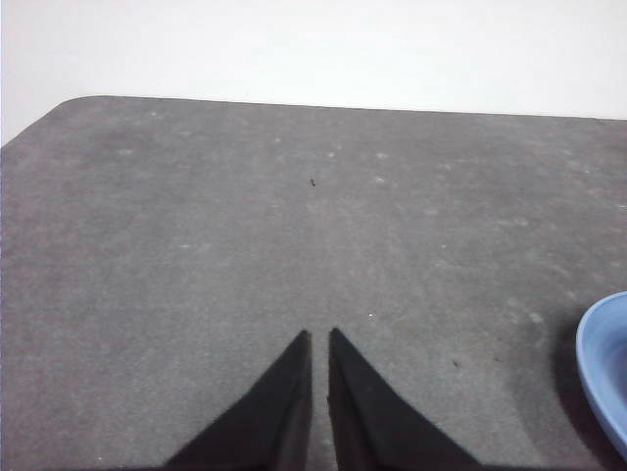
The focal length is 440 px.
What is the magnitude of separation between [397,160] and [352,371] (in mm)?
483

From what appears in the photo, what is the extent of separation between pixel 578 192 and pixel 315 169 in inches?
11.84

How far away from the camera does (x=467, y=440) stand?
23.4cm

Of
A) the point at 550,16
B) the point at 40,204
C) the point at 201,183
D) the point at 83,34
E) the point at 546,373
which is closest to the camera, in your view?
the point at 546,373

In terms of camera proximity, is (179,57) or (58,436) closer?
(58,436)

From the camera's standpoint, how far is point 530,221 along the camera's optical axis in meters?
0.444

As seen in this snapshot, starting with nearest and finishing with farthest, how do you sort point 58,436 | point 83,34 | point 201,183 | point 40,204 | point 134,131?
point 58,436
point 40,204
point 201,183
point 134,131
point 83,34

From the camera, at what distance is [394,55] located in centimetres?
68.9

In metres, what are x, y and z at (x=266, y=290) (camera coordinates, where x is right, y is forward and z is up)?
(-0.039, 0.324, -0.040)

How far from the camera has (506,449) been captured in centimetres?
23.1

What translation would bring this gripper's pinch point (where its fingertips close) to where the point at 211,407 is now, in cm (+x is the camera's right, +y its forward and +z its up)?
(-6.0, 11.7, -6.3)

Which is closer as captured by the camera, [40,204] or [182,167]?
[40,204]

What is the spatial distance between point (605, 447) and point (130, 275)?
316 mm

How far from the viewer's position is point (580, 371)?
0.246 metres

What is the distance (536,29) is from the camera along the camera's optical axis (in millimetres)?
687

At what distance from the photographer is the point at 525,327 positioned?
12.30 inches

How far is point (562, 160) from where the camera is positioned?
592 millimetres

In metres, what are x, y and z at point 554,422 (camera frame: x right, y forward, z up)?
(0.129, 0.248, -0.103)

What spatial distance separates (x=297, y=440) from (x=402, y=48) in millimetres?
688

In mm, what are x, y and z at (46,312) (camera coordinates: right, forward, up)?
(-178, 290, -50)

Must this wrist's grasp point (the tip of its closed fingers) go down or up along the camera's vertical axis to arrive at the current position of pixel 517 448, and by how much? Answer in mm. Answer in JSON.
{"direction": "down", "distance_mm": 81}

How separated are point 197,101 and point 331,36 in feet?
0.746

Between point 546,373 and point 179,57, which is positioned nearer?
point 546,373

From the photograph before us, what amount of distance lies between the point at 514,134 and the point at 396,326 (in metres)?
0.487

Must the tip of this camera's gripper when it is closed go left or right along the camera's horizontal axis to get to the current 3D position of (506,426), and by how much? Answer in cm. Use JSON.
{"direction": "right", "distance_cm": 10.0}

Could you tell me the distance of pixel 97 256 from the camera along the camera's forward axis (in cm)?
34.3

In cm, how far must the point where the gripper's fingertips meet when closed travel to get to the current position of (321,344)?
16.6
